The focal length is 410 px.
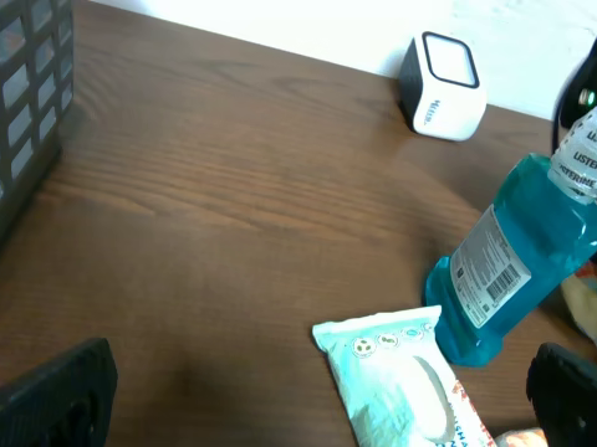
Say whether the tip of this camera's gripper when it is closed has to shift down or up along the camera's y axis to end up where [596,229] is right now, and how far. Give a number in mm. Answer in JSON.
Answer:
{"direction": "up", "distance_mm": 31}

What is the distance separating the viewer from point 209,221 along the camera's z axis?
0.304m

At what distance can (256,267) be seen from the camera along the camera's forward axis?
0.284 metres

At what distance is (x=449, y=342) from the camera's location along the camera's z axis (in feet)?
0.832

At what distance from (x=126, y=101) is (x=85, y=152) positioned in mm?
83

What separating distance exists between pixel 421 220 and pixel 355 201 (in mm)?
65

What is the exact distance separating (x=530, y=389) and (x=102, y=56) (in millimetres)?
469

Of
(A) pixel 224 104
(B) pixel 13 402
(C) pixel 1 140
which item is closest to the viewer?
(B) pixel 13 402

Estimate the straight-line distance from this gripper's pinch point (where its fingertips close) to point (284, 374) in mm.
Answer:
150

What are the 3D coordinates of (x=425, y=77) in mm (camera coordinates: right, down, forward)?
(145, -166, 447)

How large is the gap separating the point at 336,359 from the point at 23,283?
181 millimetres

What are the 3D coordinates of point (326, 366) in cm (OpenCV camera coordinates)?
(1.7, 8.7, 24.3)

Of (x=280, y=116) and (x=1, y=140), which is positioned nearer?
(x=1, y=140)

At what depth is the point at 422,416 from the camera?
19.6 cm

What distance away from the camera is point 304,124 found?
0.431 meters

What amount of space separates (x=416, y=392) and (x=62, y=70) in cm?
28.3

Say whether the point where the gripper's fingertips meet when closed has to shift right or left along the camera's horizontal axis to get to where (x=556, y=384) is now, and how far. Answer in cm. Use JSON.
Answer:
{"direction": "right", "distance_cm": 4.8}

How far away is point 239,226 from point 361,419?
0.520ft

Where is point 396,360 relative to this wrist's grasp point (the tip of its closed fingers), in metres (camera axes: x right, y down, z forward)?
(0.047, 0.043, 0.126)

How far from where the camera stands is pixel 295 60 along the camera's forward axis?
1.765ft

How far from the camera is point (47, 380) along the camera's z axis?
0.249ft

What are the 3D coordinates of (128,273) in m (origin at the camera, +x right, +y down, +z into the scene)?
(-0.104, 0.031, 0.257)

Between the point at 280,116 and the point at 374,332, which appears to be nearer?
the point at 374,332

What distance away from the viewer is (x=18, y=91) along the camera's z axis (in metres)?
0.208

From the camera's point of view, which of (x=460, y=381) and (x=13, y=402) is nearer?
(x=13, y=402)

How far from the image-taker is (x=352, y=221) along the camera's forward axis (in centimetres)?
34.2

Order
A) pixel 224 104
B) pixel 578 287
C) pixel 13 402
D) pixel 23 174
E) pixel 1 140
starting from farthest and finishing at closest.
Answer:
pixel 224 104, pixel 578 287, pixel 23 174, pixel 1 140, pixel 13 402
